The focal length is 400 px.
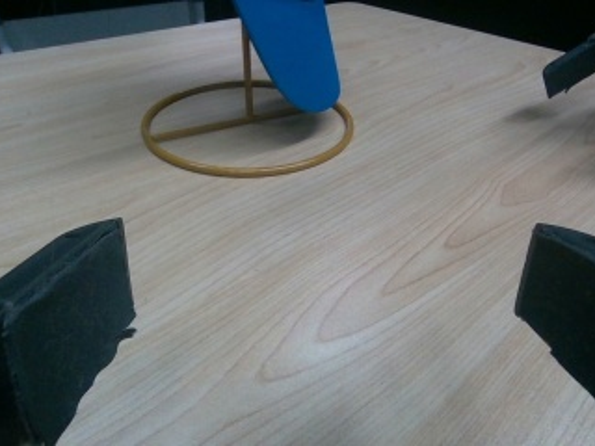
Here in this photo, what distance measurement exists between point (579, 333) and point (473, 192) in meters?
0.19

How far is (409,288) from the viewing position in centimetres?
18.3

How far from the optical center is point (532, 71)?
440 millimetres

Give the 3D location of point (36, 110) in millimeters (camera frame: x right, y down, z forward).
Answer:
(-211, -91, 316)

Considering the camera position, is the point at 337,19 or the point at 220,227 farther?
the point at 337,19

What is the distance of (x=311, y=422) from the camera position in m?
0.13

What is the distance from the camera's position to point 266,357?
0.15m

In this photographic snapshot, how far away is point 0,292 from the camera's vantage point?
59 millimetres

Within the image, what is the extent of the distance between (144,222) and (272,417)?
0.410 ft

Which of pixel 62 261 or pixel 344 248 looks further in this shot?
pixel 344 248

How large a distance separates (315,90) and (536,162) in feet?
0.53

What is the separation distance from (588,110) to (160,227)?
1.229ft

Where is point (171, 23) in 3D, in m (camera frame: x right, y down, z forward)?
(-0.535, -0.851, 1.688)

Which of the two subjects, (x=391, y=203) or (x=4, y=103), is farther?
(x=4, y=103)

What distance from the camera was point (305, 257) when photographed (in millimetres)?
196

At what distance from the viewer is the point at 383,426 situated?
0.13 meters

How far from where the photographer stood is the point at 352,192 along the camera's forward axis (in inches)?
9.55

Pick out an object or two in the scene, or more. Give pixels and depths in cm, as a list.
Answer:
- brim (292, 51): 25.1 cm
